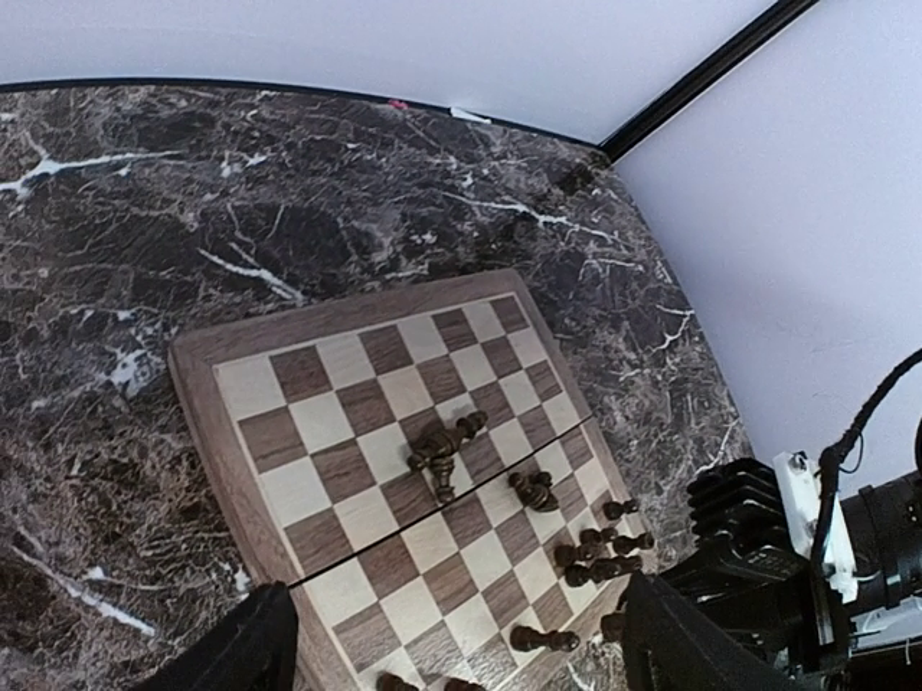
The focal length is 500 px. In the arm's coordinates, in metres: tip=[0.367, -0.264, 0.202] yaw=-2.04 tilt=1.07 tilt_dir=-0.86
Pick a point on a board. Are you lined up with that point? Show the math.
Board: pixel (309, 402)
Where the gripper would land if it went straight down: (258, 597)
Error right in the picture ~ 0.011 m
Error up in the picture ~ 0.109 m
Picture right, in the arm's axes = (cos(yaw), sin(yaw)) = (cos(-2.04), sin(-2.04)) = (-0.452, -0.892)
Picture up, in the arm's axes = (-sin(yaw), cos(yaw)) = (0.892, -0.452)
Move = error right * picture right + error up * picture up = 0.011 * (-0.452, -0.892) + 0.109 * (0.892, -0.452) = (0.092, -0.059) m
Goal = tip + move = (0.367, -0.264) + (0.092, -0.059) = (0.459, -0.323) m
Distance to move = sqrt(0.092**2 + (-0.059)**2) = 0.109 m
Lined up (within 0.02 m)? 0.109 >= 0.02, so no
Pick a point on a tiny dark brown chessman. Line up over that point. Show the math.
Tiny dark brown chessman: pixel (533, 490)
Where the gripper would land if it went straight down: (258, 597)
Error right in the picture ~ 0.163 m
Error up in the picture ~ 0.076 m
Picture right, in the arm's axes = (cos(yaw), sin(yaw)) = (cos(-2.04), sin(-2.04)) = (-0.452, -0.892)
Picture up, in the arm's axes = (-sin(yaw), cos(yaw)) = (0.892, -0.452)
Move = error right * picture right + error up * picture up = 0.163 * (-0.452, -0.892) + 0.076 * (0.892, -0.452) = (-0.006, -0.180) m
Goal = tip + move = (0.367, -0.264) + (-0.006, -0.180) = (0.361, -0.444) m
Distance to move = sqrt((-0.006)**2 + (-0.180)**2) = 0.180 m
Already lined up (within 0.02 m)? 0.180 >= 0.02, so no
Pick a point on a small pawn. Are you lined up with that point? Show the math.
Small pawn: pixel (526, 639)
Where the gripper would land if it went straight down: (258, 597)
Error right in the picture ~ 0.155 m
Error up in the picture ~ -0.023 m
Picture right, in the arm's axes = (cos(yaw), sin(yaw)) = (cos(-2.04), sin(-2.04)) = (-0.452, -0.892)
Picture up, in the arm's axes = (-sin(yaw), cos(yaw)) = (0.892, -0.452)
Move = error right * picture right + error up * picture up = 0.155 * (-0.452, -0.892) + (-0.023) * (0.892, -0.452) = (-0.091, -0.128) m
Goal = tip + move = (0.367, -0.264) + (-0.091, -0.128) = (0.276, -0.392) m
Distance to move = sqrt((-0.091)**2 + (-0.128)**2) = 0.157 m
Lined up (within 0.02 m)? 0.157 >= 0.02, so no
